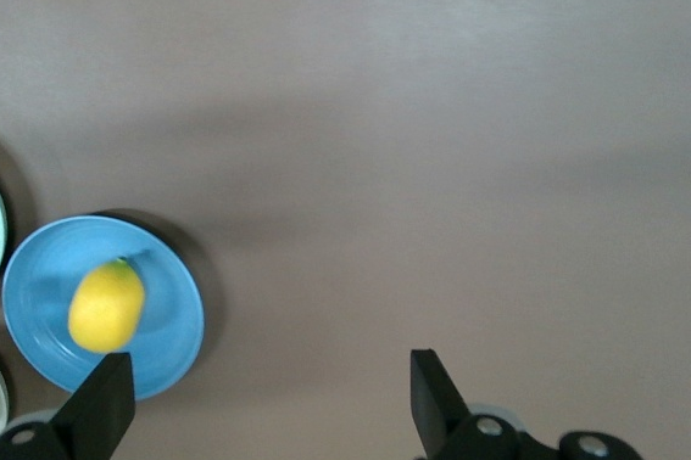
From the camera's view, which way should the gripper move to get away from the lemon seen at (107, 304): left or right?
Right.
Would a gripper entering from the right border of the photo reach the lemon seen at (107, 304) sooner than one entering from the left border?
No.
